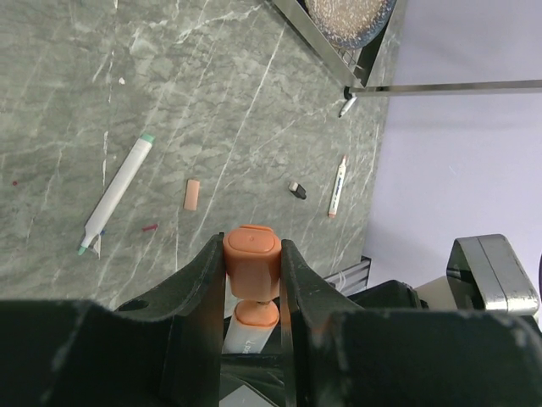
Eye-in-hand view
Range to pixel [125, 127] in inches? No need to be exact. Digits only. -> 11
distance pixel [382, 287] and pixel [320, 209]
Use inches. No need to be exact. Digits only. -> 15
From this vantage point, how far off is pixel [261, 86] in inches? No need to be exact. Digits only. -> 15
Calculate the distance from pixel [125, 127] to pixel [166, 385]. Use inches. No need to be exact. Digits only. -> 10
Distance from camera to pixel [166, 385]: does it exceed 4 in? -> no
